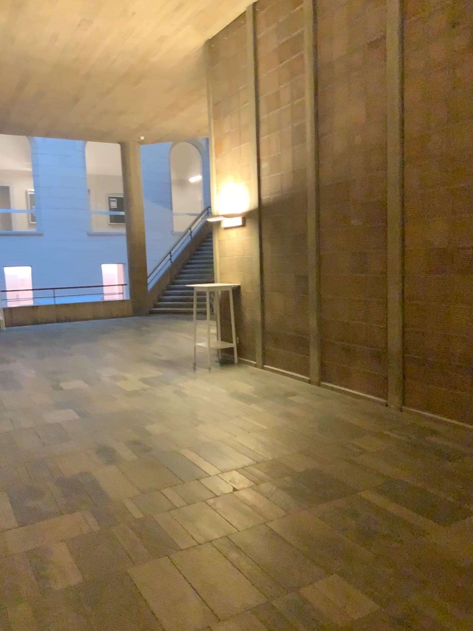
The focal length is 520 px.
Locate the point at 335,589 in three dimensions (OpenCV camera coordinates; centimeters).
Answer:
(46, 129, 241)

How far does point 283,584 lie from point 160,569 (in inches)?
24.2

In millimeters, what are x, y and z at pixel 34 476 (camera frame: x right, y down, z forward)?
(-1447, 1203, 3775)

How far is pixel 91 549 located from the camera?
2791mm

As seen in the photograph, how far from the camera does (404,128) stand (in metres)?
4.88

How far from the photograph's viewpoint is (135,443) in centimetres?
436

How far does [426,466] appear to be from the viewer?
3771 mm

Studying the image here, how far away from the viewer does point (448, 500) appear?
10.7 ft

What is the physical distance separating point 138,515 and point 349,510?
1275mm

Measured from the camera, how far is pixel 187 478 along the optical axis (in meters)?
3.68

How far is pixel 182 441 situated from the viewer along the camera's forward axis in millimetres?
4398

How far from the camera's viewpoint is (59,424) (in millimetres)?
4871

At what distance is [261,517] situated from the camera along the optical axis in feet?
10.2

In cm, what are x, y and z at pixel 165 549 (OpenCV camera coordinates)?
(-37, 128, 278)

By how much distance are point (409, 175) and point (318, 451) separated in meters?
2.64

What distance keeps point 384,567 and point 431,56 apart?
408 cm
